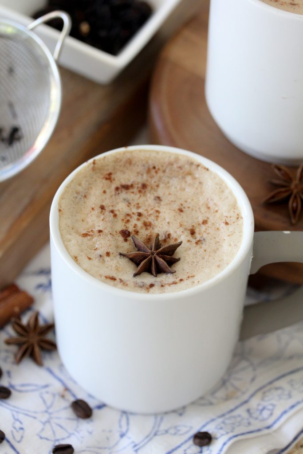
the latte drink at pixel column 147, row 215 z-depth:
15.1in
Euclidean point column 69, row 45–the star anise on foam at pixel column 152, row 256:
6.5in
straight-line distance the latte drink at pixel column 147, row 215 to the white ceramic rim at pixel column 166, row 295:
1.8in
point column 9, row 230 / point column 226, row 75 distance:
5.0in
